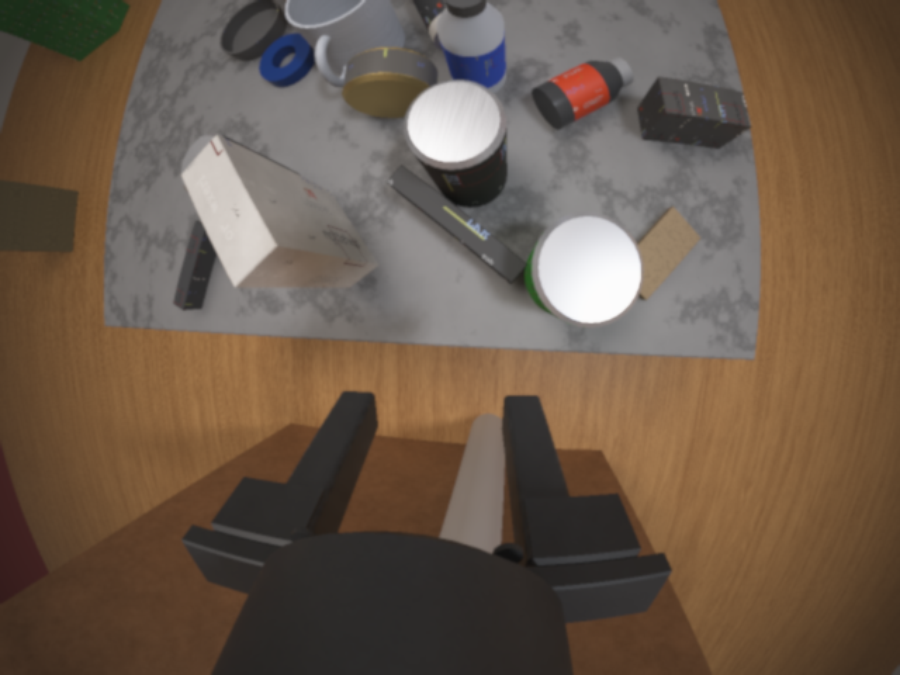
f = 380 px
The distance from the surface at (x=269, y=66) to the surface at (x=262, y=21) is 105 millimetres.
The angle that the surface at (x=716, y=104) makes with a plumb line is 90°.
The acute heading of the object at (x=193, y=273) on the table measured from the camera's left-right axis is 67°.
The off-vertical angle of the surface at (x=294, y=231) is 0°.
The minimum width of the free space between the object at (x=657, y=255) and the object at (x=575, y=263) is 9 millimetres.
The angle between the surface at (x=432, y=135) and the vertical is 90°.
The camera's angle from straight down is 11°.
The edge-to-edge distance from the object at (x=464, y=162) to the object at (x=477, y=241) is 4 millimetres.
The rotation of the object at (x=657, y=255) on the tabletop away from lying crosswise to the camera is 46°.
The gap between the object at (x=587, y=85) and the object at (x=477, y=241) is 120 millimetres.
